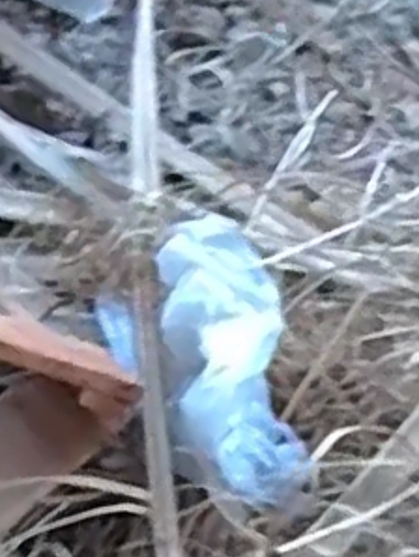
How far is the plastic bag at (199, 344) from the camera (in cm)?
78.5
